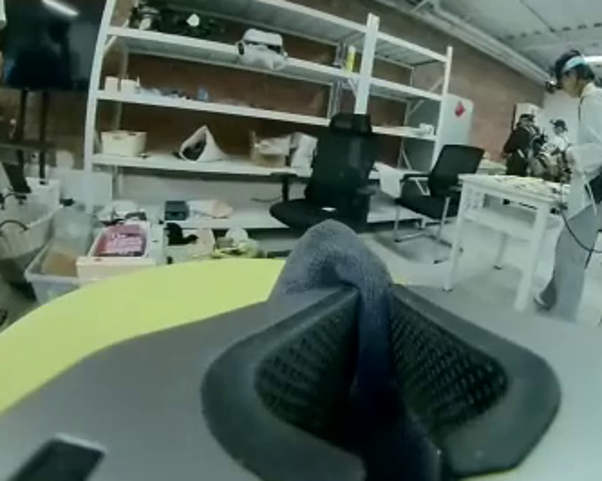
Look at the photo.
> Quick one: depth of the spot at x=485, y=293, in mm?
1773 millimeters or so.
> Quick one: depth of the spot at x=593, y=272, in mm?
1820 millimeters or so.
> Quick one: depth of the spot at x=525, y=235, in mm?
1251 millimeters or so.
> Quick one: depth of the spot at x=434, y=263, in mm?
2205 millimeters or so.
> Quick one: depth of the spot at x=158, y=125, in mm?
2308 millimeters or so.
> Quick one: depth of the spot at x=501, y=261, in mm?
2083 millimeters or so.
